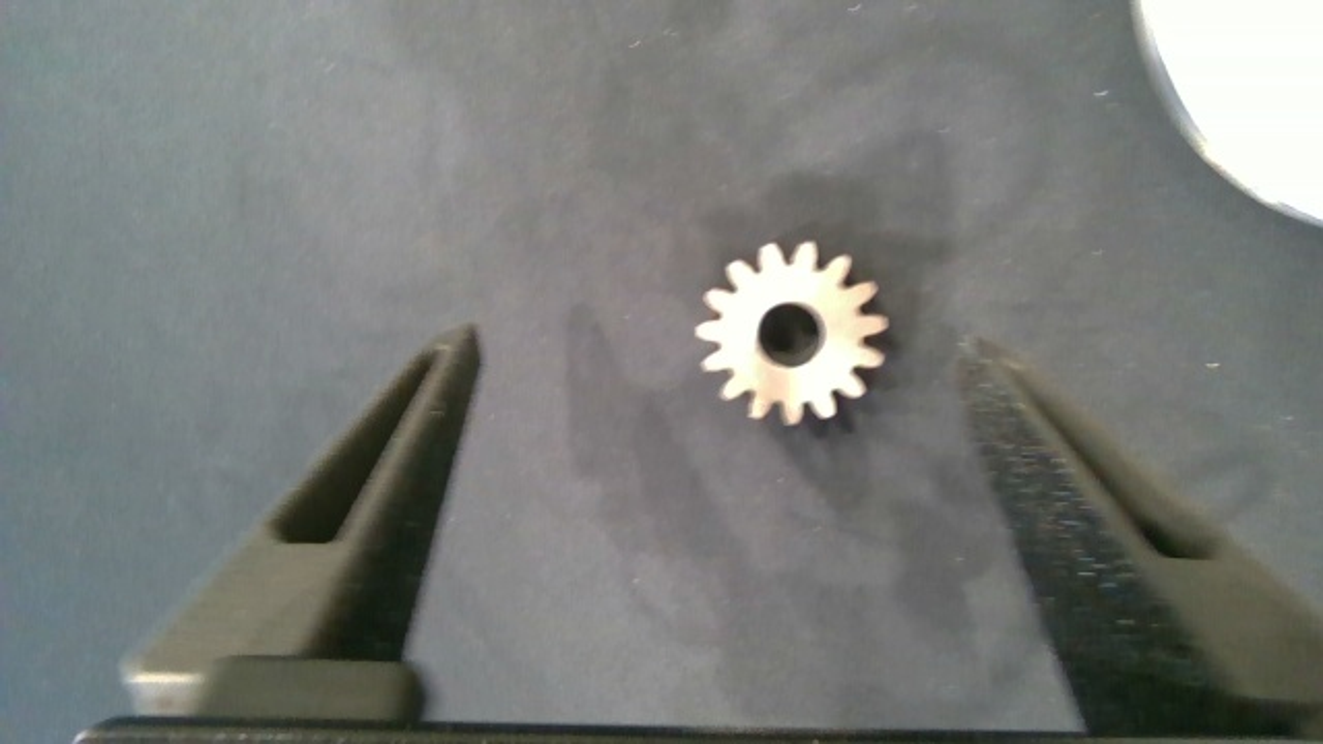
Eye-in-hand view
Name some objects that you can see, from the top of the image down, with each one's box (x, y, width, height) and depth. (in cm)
- white round object: [1133, 0, 190, 225], 14.3 cm
- small metal gear: [695, 242, 194, 184], 17.3 cm

